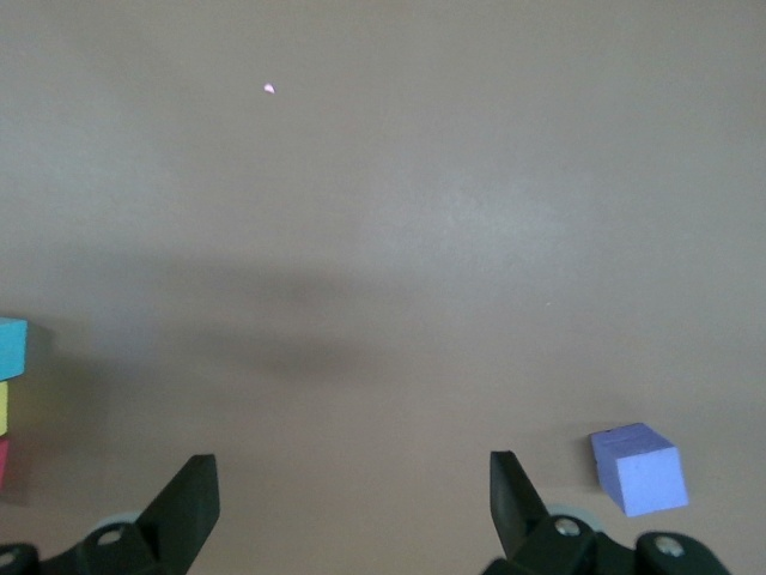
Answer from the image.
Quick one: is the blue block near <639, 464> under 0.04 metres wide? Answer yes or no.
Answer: No
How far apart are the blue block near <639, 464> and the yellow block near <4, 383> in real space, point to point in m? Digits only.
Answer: 0.649
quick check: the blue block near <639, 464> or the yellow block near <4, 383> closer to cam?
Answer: blue block
